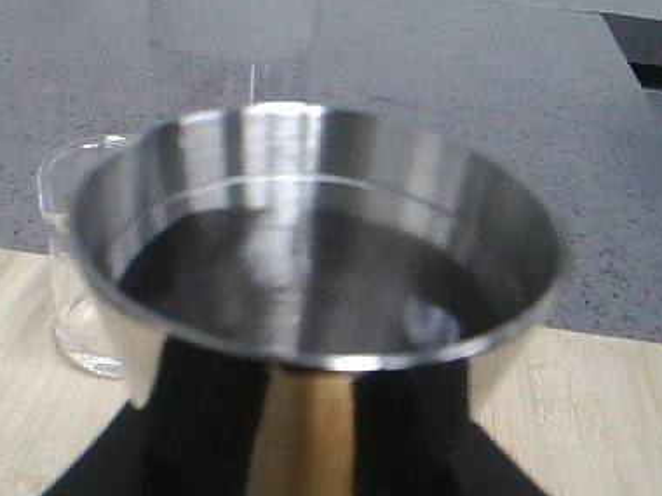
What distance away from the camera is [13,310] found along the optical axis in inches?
11.33

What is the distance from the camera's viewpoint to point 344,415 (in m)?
0.070

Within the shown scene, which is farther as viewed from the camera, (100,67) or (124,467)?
(100,67)

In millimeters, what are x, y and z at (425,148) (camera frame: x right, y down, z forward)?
(11, -11, 99)

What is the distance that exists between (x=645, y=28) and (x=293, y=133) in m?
0.680

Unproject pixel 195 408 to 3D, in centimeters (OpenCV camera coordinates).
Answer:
(-1.1, 1.4, 7.4)

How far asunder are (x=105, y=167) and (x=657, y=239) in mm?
364

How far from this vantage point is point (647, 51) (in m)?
0.717

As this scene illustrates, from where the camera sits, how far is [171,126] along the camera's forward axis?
94mm

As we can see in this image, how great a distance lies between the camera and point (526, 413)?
27.3 cm

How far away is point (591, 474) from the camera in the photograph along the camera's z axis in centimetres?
25.6

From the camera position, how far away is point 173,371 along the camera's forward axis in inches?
2.81

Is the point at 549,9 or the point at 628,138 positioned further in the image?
the point at 549,9

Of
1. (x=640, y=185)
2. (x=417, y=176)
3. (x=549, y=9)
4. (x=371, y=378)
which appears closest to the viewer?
(x=371, y=378)

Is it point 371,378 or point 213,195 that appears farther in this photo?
point 213,195

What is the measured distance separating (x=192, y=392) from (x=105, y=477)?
1.9cm

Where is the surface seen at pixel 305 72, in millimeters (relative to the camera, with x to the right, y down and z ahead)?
(-16, -112, 541)

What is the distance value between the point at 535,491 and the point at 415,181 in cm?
3.6

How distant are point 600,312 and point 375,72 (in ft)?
0.839

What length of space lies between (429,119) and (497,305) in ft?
1.362

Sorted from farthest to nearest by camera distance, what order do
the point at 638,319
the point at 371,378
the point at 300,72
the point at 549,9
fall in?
the point at 549,9 → the point at 300,72 → the point at 638,319 → the point at 371,378

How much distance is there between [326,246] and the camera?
10.8 cm

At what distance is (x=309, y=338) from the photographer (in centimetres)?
11.0
